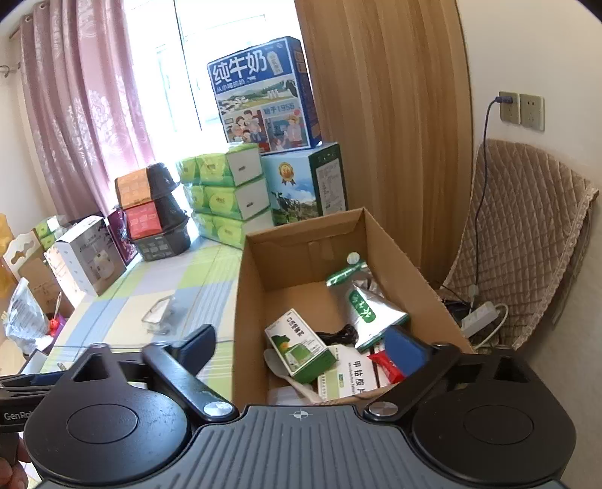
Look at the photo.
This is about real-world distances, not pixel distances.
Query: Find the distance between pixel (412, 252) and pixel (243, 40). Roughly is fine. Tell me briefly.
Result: roughly 1.56m
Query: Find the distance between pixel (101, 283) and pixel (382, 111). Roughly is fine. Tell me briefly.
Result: roughly 0.91m
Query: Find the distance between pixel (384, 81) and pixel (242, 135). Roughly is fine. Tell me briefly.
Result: roughly 0.41m
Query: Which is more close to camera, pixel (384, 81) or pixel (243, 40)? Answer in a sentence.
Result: That would be pixel (384, 81).
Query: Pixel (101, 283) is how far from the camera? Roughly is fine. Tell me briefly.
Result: Depth: 0.64m.
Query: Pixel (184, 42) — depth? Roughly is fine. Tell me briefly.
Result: 1.26m, roughly.
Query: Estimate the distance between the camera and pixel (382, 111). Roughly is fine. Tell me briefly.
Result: 0.68m, roughly.
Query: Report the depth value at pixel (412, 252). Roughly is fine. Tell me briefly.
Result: Approximately 0.93m.
